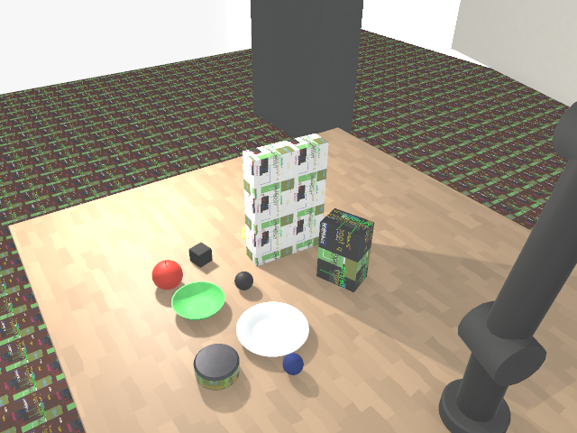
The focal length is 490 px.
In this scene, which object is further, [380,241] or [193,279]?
[380,241]

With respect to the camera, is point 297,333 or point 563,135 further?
point 297,333

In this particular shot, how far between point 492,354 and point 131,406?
605mm

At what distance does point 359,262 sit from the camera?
41.86 inches

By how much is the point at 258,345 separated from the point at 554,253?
1.849 feet

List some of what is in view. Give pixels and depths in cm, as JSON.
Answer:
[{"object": "can", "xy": [216, 366], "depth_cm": 88.6}, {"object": "ball", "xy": [243, 280], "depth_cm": 107.8}, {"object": "block", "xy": [200, 254], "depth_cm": 114.7}]

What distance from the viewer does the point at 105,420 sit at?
830mm

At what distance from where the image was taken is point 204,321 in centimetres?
102.4

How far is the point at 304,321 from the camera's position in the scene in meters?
1.01

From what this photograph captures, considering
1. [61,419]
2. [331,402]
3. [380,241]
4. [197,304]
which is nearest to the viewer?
[331,402]

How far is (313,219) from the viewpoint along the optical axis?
1.19 m

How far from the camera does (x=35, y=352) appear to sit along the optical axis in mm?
2069

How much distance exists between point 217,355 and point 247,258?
0.33 metres

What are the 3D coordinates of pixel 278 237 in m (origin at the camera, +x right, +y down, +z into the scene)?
(-0.025, 0.051, 1.162)

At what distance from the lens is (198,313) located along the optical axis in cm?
103.7

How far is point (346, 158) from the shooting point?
1.65m

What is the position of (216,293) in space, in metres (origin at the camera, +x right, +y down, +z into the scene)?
(-0.159, 0.171, 1.073)

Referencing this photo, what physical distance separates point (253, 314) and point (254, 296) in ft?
0.23
